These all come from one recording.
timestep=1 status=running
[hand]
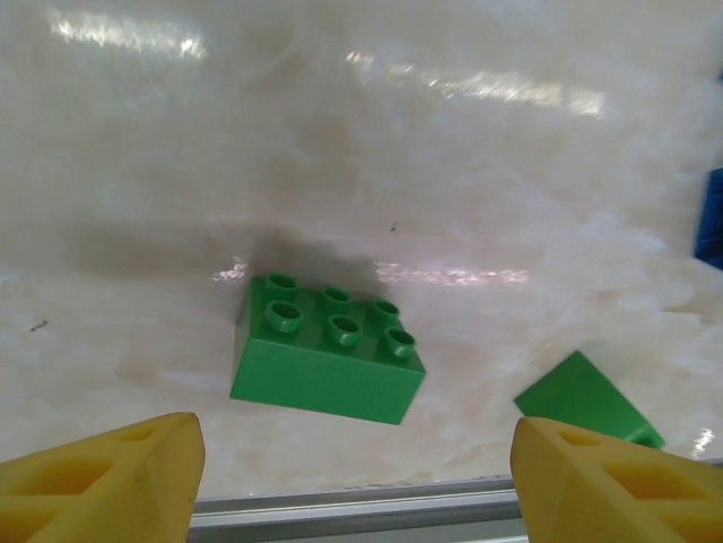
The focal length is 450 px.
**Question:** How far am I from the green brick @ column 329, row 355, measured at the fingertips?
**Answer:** The green brick @ column 329, row 355 is 0.9in away.

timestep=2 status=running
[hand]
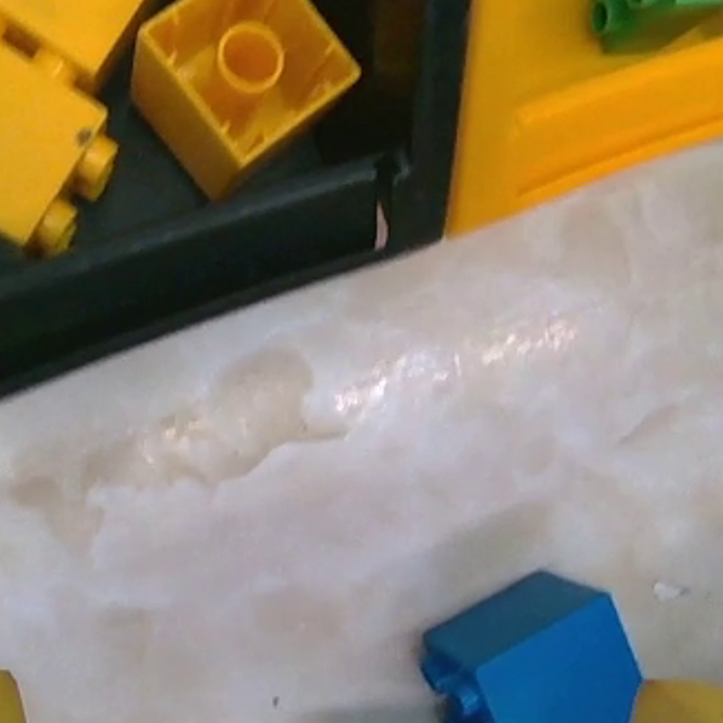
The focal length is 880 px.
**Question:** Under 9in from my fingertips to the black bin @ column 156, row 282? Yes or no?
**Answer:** yes

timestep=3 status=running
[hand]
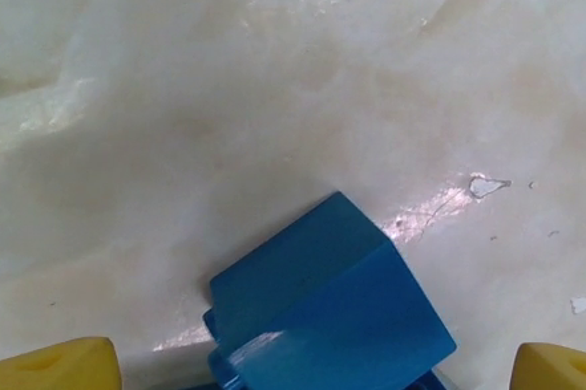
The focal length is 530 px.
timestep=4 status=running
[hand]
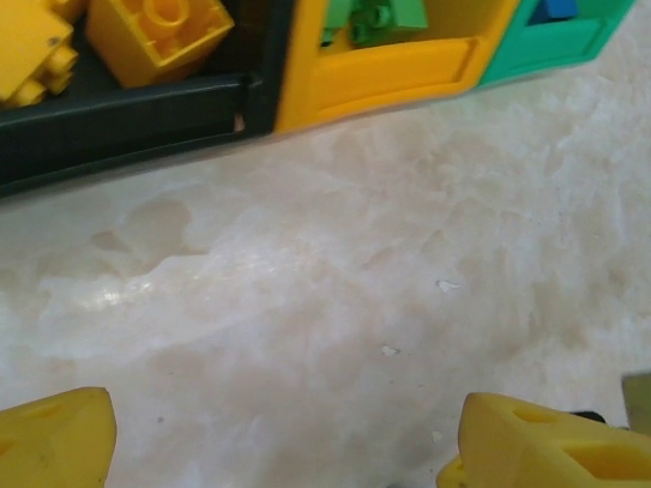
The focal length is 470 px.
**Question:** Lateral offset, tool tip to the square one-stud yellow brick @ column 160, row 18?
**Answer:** Something like 1.7in left.

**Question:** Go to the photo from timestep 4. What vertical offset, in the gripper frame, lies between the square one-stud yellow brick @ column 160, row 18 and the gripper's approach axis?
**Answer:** It's 2.8in up.

